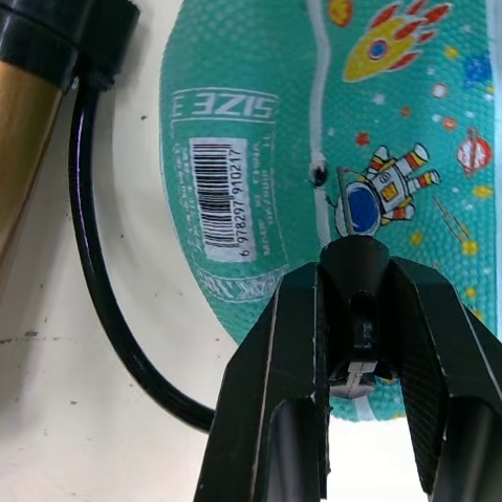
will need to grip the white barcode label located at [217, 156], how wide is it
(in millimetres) Roughly 13 mm
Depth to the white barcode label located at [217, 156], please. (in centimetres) Roughly 10.5 cm
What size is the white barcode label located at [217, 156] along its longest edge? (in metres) Roughly 0.033 m
